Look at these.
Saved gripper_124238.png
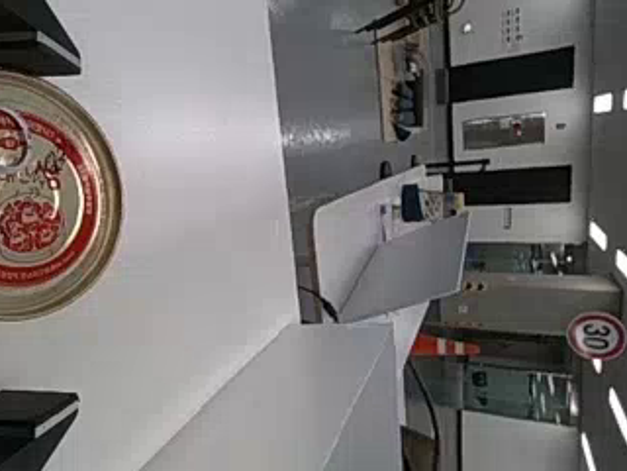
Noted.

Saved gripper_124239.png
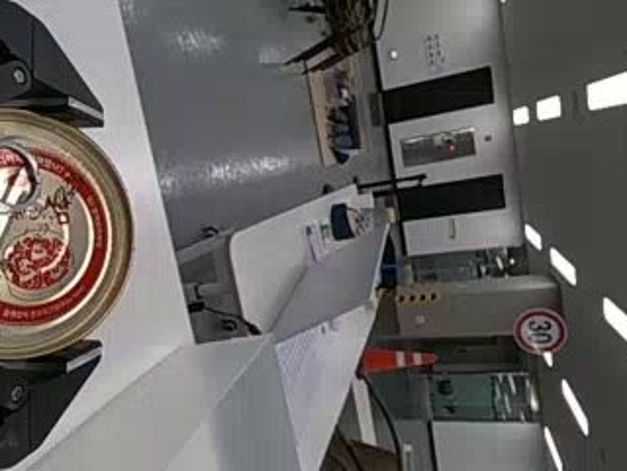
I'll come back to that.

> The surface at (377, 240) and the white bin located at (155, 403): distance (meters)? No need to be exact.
about 0.7 m
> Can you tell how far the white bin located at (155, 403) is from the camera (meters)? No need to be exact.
about 0.3 m
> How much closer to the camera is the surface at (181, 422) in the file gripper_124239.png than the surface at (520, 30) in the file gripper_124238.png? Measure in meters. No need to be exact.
8.6 m
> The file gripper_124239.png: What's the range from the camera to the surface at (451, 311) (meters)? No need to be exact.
about 7.7 m
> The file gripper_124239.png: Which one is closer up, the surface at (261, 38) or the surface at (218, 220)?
the surface at (218, 220)
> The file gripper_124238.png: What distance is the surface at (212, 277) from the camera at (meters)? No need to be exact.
about 0.3 m
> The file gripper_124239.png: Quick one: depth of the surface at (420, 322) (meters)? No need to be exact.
about 7.9 m
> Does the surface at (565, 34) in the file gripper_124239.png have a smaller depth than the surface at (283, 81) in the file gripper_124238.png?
no
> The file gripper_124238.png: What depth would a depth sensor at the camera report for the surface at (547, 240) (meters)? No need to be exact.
about 9.4 m
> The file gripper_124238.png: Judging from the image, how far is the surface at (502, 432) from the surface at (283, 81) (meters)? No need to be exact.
about 10.7 m
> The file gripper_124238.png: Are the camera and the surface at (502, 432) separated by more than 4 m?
yes
